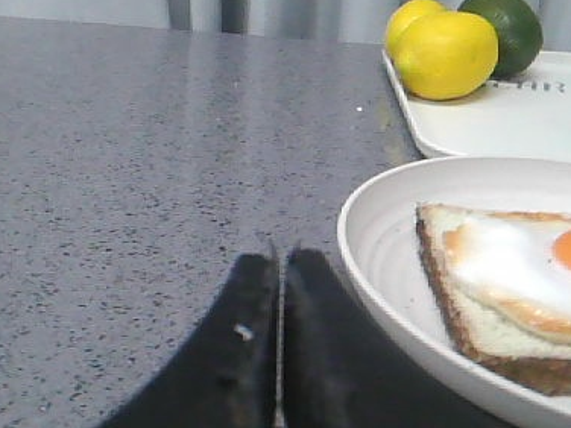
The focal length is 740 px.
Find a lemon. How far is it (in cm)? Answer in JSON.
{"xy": [447, 55], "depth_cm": 50.9}
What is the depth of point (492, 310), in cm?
26.1
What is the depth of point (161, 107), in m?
0.499
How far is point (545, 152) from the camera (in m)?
0.455
